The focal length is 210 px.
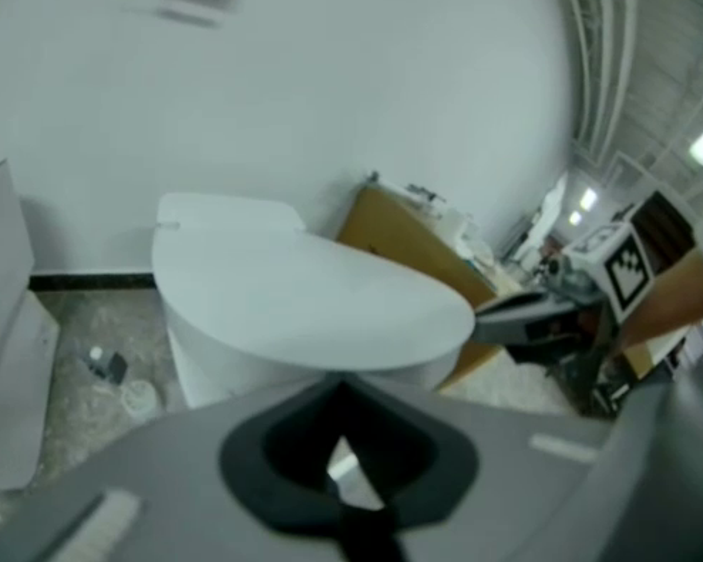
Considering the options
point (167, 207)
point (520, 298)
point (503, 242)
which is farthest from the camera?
point (503, 242)

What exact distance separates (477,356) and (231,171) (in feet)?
3.16

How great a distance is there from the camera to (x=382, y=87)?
23.74 inches

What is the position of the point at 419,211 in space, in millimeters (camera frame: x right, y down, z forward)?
(315, -321, 945)

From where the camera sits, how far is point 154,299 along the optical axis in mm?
681

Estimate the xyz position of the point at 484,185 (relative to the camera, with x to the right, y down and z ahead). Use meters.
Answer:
(1.058, -0.739, 1.463)

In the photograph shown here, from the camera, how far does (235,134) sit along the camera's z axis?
0.51m

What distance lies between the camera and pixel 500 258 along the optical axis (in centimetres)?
308.8

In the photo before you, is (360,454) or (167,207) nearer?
(360,454)

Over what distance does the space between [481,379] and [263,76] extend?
1.93 m

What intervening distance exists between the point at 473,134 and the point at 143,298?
182.7 centimetres

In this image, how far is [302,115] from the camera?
0.57 m

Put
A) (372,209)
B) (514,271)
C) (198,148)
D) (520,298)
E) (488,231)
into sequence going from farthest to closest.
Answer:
(514,271) → (488,231) → (372,209) → (198,148) → (520,298)

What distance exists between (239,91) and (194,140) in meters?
0.19

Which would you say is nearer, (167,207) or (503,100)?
(167,207)

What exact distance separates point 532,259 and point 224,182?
5.56 meters

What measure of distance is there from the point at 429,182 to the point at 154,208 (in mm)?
1279

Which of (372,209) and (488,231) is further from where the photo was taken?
(488,231)

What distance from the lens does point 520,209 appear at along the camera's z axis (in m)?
2.40

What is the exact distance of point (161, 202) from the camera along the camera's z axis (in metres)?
0.39

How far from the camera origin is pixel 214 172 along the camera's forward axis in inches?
21.83

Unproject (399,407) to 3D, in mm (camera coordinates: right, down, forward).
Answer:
(18, 46, 71)

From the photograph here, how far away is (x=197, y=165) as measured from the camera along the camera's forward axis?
1.668 ft
